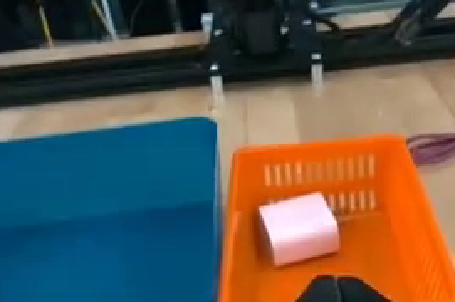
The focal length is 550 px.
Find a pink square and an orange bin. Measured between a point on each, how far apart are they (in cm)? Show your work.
Pink square: pixel (296, 223), depth: about 34.1 cm
Orange bin: pixel (395, 264), depth: about 33.9 cm
Gap in the image plane: about 6.7 cm
Depth gap = 34.1 - 33.9 = 0.2 cm
Distance = sqrt(gap in the image plane^2 + depth gap^2) = sqrt(6.7^2 + 0.2^2) = 6.7 cm
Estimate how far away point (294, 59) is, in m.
0.565
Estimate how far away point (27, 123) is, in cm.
54.9
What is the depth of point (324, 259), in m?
0.350
